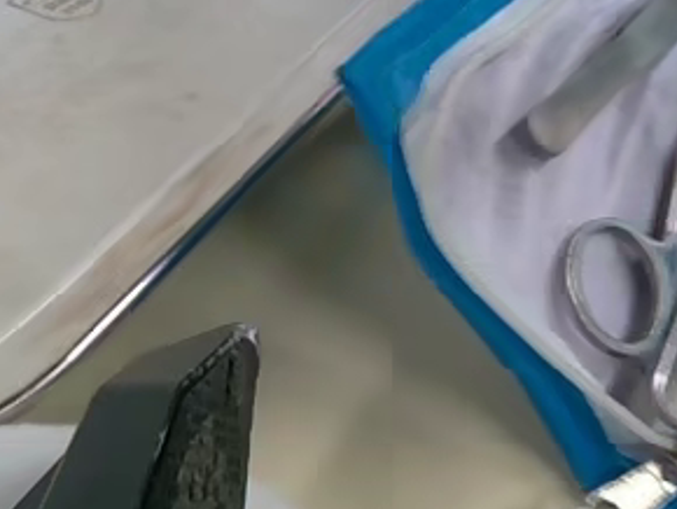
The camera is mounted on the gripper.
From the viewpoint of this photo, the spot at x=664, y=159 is 6.7 in away.
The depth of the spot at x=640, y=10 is 6.7 in.
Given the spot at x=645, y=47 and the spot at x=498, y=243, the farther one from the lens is the spot at x=645, y=47.
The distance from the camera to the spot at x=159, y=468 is 2.6 in.
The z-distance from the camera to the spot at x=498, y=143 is 5.7 in.
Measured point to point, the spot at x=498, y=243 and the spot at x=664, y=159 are 1.9 in apart.
